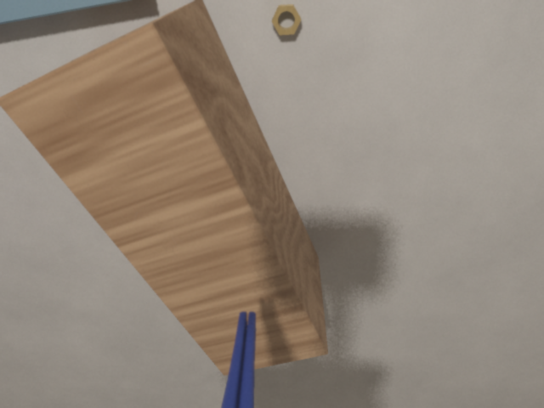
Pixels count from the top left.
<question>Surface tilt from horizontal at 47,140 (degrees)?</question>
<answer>0</answer>
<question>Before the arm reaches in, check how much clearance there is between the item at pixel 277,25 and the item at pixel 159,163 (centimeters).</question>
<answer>2.9</answer>
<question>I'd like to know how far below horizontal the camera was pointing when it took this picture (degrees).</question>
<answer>56</answer>
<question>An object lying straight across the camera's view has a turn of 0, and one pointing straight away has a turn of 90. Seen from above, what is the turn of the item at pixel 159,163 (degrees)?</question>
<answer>68</answer>
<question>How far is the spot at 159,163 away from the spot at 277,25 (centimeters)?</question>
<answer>9.5</answer>
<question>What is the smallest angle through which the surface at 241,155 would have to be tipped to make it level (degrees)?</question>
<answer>90</answer>
